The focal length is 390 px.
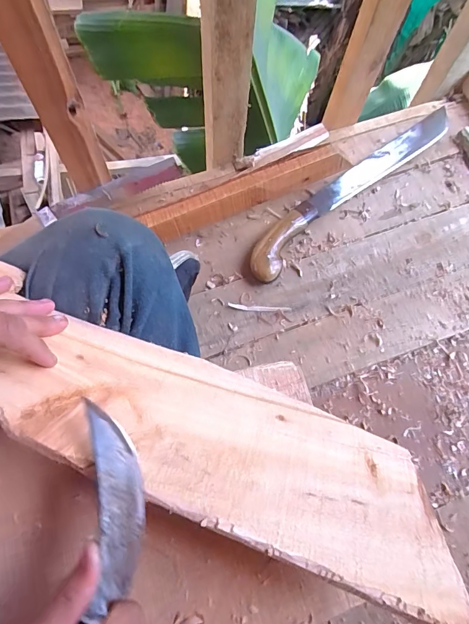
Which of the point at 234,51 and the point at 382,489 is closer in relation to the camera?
the point at 382,489

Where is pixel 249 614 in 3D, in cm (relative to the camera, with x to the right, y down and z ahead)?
(1.1, 22.4, 29.0)

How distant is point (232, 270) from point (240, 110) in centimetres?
21.7

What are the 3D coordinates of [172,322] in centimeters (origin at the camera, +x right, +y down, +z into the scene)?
(-5.5, 0.9, 34.9)

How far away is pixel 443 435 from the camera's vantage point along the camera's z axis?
0.50m

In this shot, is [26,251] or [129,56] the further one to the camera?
[129,56]

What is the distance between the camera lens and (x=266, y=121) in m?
0.84

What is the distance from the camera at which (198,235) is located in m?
0.58

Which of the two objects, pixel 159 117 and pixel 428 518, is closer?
pixel 428 518

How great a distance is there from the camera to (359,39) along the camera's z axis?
510mm

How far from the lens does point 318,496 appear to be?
25.7 cm

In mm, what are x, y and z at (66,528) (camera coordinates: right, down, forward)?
(-117, 151, 274)

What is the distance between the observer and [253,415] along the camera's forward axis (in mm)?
294

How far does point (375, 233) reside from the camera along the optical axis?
0.59 meters

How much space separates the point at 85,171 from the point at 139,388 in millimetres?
372

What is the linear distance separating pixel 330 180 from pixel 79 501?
0.54 m

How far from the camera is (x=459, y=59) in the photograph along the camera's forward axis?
618mm

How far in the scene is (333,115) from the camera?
2.043 feet

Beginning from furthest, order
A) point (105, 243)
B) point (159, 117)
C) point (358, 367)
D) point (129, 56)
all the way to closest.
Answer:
point (159, 117)
point (129, 56)
point (358, 367)
point (105, 243)

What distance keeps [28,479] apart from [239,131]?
505 millimetres

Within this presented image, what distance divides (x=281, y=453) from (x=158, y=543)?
111 millimetres

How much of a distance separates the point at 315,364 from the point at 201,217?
0.25m

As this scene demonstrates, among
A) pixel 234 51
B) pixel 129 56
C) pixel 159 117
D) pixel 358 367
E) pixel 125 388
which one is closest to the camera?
pixel 125 388
